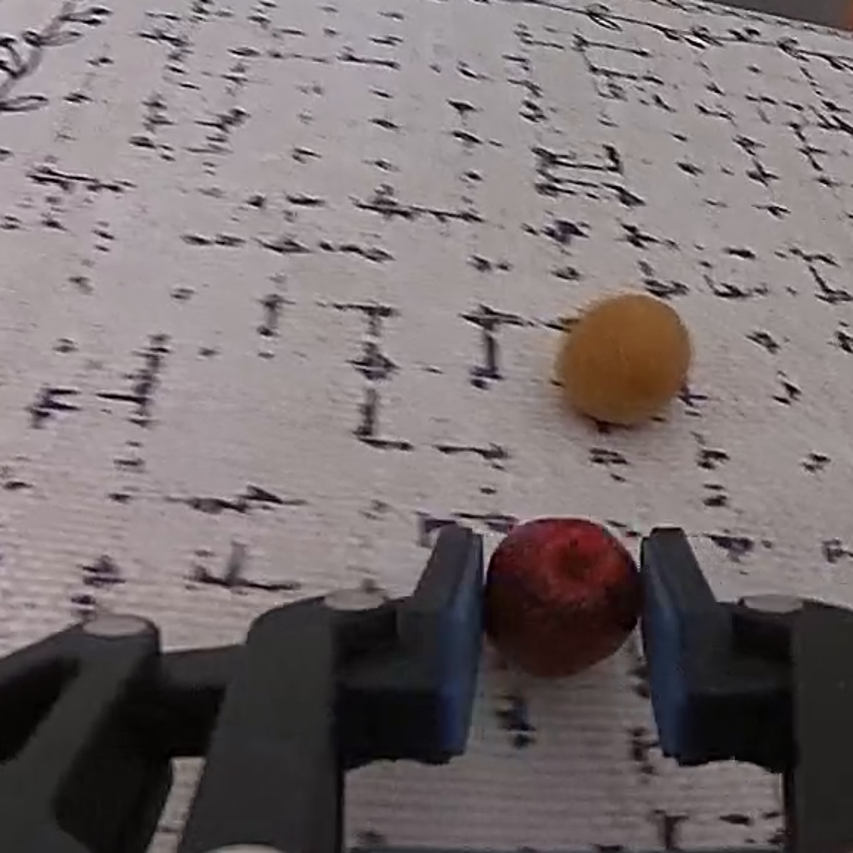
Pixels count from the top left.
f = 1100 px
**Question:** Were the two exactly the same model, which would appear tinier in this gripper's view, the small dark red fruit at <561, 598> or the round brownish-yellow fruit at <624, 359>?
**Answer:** The round brownish-yellow fruit

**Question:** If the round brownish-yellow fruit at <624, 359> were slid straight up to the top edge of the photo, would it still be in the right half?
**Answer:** Yes

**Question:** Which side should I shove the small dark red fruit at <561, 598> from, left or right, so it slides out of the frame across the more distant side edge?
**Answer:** Right

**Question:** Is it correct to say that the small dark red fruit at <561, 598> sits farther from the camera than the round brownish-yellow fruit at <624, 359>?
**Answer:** No

